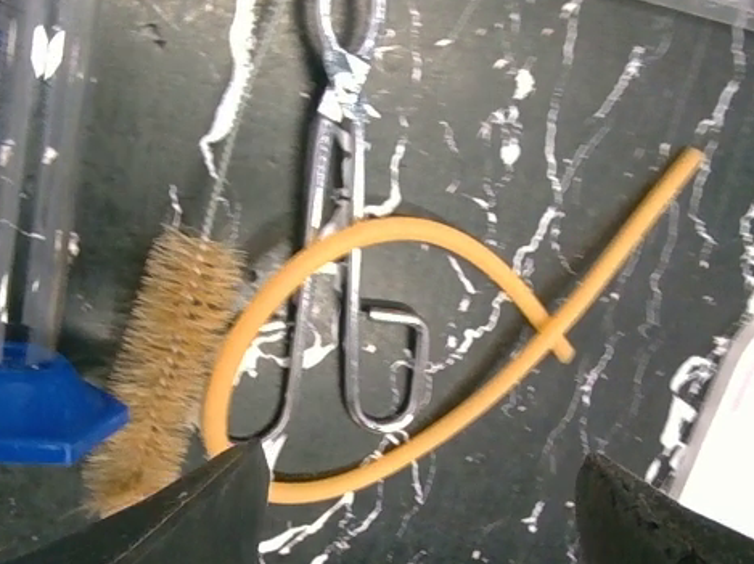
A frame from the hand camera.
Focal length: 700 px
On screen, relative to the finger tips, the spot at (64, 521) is lower.
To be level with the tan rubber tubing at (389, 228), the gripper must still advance 8.9 cm.
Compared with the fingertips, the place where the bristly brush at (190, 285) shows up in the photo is higher.
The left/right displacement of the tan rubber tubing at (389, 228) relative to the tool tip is 0.9 cm to the left.
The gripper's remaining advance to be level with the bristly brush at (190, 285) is 5.8 cm.
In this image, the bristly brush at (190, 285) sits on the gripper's left.
